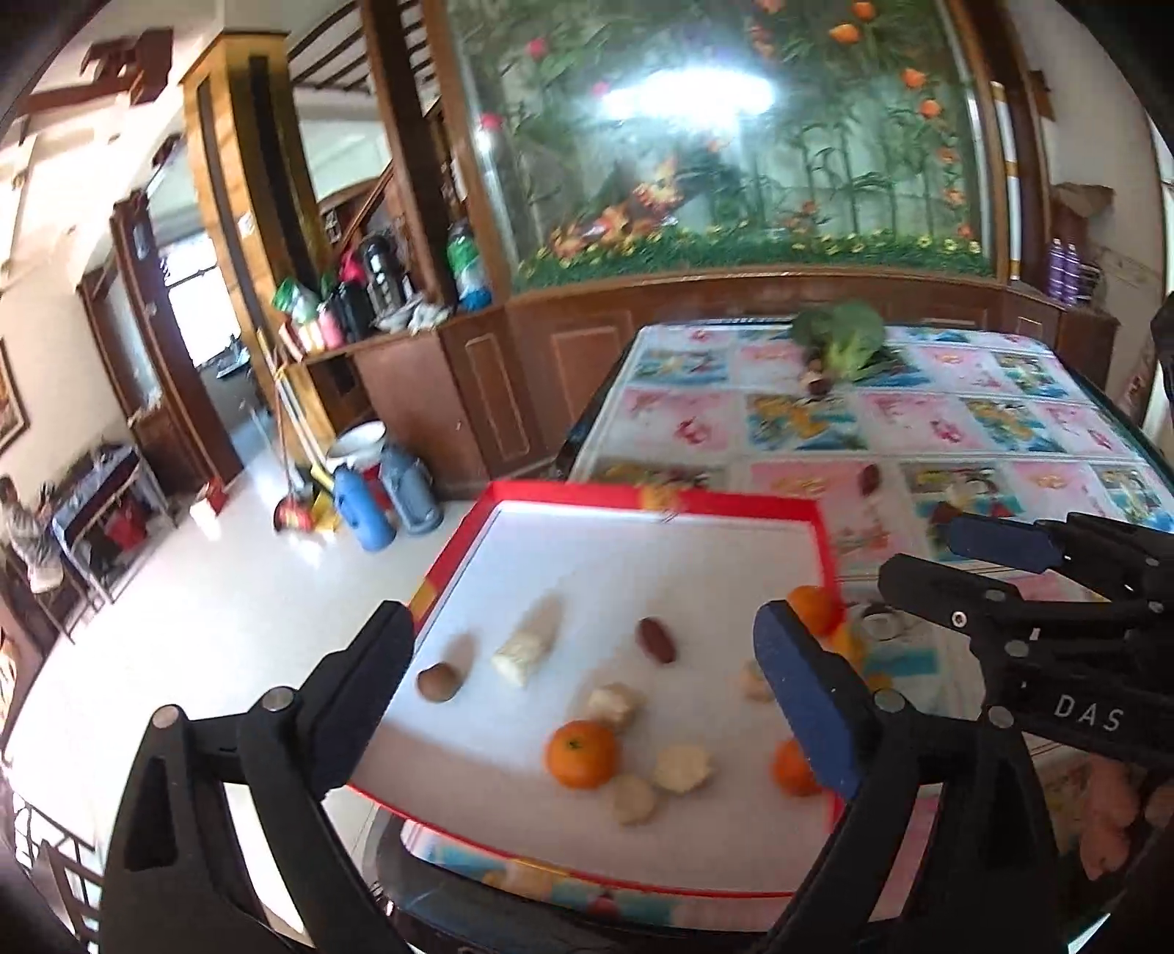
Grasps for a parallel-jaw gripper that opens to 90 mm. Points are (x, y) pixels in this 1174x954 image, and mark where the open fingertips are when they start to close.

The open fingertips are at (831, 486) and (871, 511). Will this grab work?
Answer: No

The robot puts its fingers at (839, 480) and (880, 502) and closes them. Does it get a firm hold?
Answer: No

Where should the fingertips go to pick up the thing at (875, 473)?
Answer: [[854, 471], [883, 494]]

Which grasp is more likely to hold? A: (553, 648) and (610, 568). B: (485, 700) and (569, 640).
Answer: B

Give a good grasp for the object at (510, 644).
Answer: [[489, 702], [558, 631]]

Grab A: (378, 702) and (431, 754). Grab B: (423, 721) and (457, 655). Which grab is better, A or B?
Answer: B

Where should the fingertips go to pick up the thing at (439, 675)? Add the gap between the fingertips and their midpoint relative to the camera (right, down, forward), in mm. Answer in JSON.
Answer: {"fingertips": [[432, 654], [452, 726]], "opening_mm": 55, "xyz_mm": [-83, 121, 238]}

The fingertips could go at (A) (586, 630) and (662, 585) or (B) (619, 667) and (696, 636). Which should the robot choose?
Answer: B

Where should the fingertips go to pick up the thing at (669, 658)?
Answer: [[626, 660], [685, 636]]

